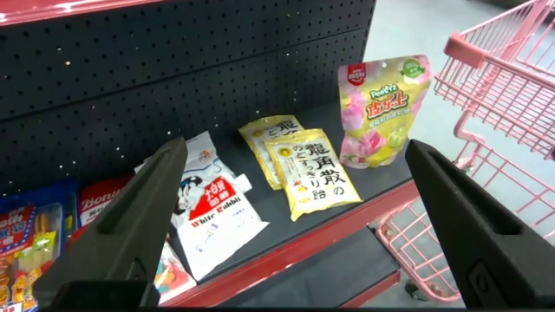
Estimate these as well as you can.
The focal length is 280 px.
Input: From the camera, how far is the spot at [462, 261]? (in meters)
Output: 0.091 m
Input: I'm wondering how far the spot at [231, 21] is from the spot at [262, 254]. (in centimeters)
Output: 39.9 cm
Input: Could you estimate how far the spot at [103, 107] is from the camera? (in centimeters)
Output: 48.1 cm
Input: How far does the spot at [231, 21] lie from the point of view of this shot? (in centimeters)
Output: 49.1 cm
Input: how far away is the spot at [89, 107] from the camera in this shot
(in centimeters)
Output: 47.0 cm
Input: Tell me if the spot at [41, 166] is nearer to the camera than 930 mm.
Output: Yep
